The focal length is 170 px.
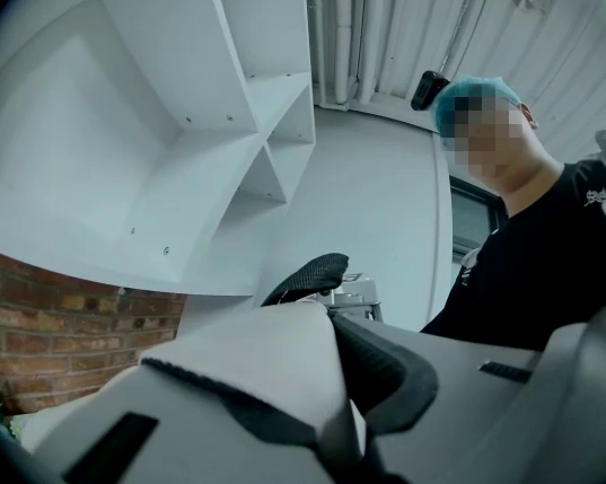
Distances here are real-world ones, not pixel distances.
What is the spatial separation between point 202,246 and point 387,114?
1528 millimetres

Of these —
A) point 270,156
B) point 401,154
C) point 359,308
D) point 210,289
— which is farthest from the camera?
point 401,154

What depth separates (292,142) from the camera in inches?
26.04

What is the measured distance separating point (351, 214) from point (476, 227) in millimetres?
1413

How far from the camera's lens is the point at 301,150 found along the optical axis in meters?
0.645

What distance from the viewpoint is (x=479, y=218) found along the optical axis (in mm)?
1160

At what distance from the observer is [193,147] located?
1.047 ft

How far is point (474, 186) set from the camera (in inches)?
45.70

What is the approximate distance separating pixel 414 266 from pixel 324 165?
2.654 feet

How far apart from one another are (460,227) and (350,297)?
168.5 centimetres

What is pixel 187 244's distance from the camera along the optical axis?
9.94 inches

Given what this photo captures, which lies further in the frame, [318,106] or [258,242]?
[318,106]

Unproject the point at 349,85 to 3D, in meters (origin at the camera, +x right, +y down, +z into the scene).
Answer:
(0.282, -1.066, 0.866)

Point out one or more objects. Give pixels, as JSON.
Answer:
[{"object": "backpack", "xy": [263, 370]}]

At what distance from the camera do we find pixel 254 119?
0.275 meters

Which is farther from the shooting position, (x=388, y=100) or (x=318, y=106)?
(x=318, y=106)

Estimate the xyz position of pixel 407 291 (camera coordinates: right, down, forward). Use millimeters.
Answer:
(513, 254, 734)

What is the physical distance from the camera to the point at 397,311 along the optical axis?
71.3 cm
